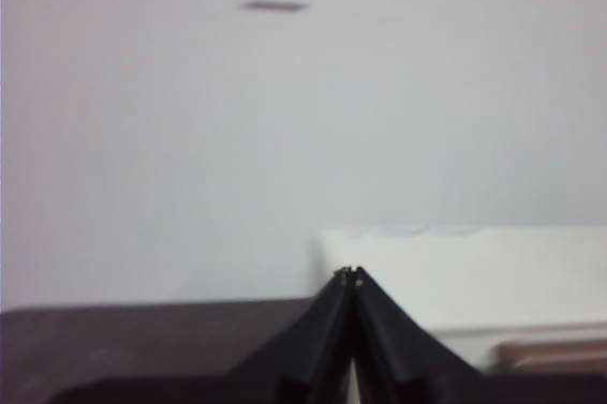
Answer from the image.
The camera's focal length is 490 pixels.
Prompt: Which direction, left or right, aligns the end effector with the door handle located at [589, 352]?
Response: Right.

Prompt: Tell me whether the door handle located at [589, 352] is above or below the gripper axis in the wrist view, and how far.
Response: Down 11.6 centimetres.

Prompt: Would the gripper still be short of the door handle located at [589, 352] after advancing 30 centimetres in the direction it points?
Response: Nope.

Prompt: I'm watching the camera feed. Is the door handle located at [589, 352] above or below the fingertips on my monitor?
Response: Below.

